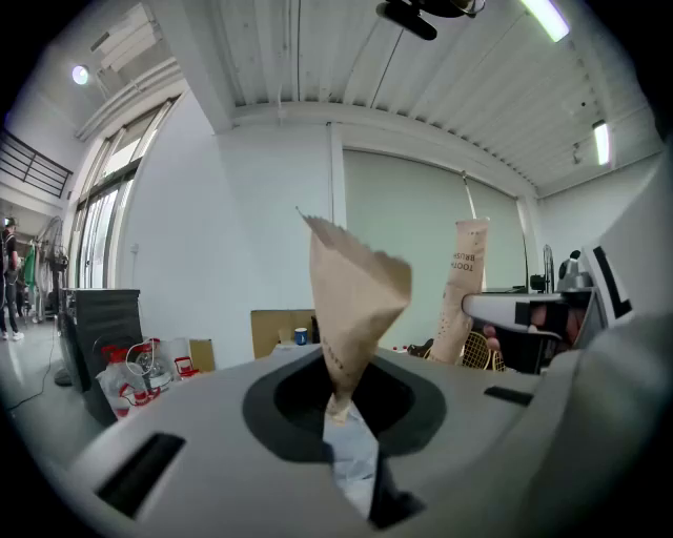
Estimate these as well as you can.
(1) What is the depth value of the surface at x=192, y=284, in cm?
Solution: 94.2 cm or so.
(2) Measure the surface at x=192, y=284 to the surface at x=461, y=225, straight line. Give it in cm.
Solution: Around 148.1 cm.
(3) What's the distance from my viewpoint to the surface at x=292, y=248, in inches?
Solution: I'd estimate 43.3 in.
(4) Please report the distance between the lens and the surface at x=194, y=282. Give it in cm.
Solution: Roughly 94.5 cm from the viewpoint.
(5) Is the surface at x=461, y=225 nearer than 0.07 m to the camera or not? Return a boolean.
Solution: false
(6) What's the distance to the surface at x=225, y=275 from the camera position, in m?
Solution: Estimated at 0.994 m.
